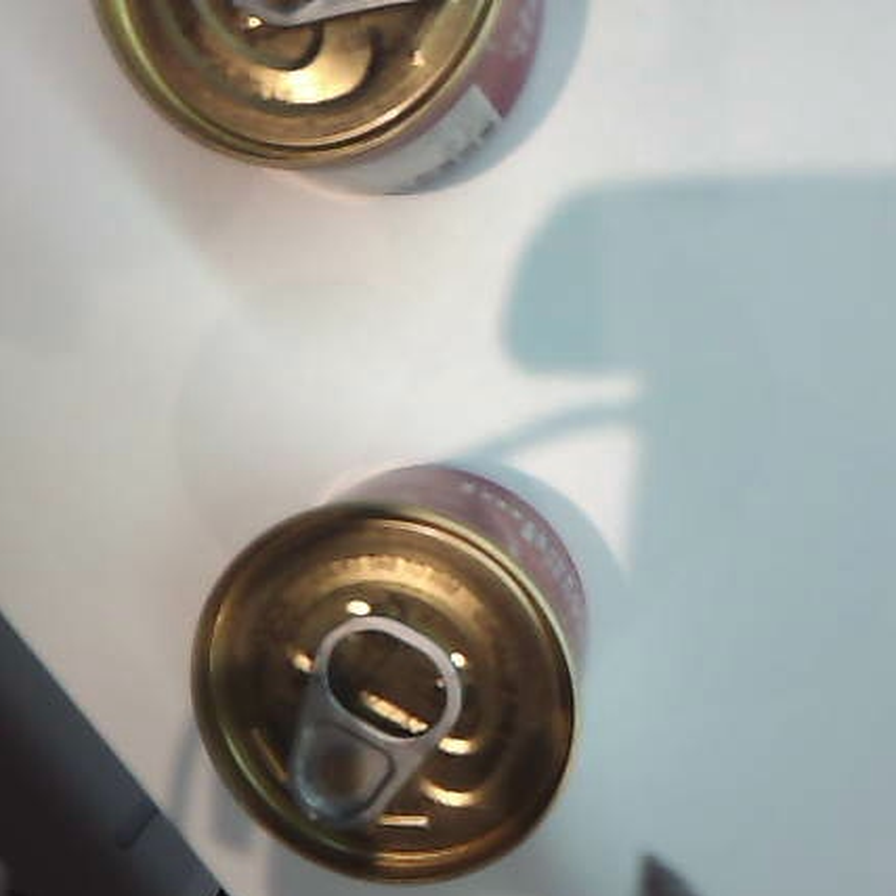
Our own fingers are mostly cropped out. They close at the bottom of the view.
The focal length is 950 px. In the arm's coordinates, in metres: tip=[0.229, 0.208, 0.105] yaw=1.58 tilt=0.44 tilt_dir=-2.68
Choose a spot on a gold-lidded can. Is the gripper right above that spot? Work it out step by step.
Gold-lidded can: pixel (389, 645)
Where the gripper would land: (391, 756)
Gap right in the picture ≈ -0.001 m
Gap up in the picture ≈ 0.014 m
Picture right, in the arm's axes = (cos(yaw), sin(yaw)) = (cos(1.58), sin(1.58)) = (-0.009, 1.000)
Picture up, in the arm's axes = (-sin(yaw), cos(yaw)) = (-1.000, -0.009)
Move = gap right · picture right + gap up · picture up = -0.001 · (-0.009, 1.000) + 0.014 · (-1.000, -0.009) = (-0.014, -0.001) m
New position = tip + move = (0.229, 0.208) + (-0.014, -0.001) = (0.215, 0.207) m
Length of the move = √((-0.014)² + (-0.001)²) = 0.014 m
Lined up (within 0.02 m)? 0.014 < 0.02, so yes
